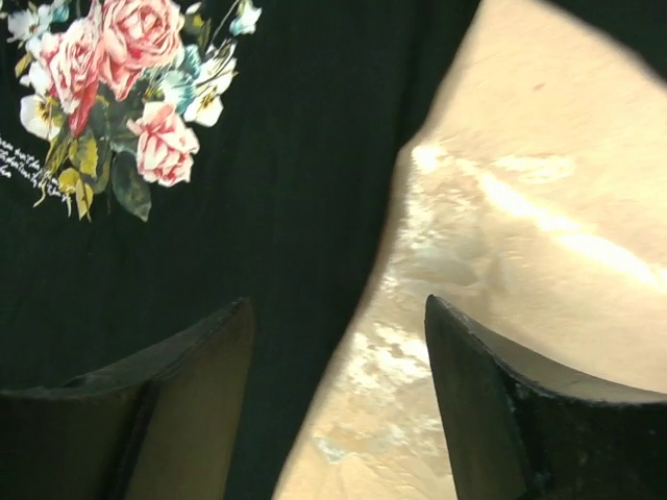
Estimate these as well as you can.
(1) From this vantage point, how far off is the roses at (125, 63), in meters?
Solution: It's about 0.270 m away.
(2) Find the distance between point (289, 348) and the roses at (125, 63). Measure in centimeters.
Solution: About 21.7 cm.
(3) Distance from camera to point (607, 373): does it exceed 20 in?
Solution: No.
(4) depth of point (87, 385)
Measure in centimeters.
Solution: About 7.0 cm.
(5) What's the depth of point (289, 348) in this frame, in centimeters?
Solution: Somewhere near 23.4 cm.
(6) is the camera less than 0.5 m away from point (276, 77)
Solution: Yes.
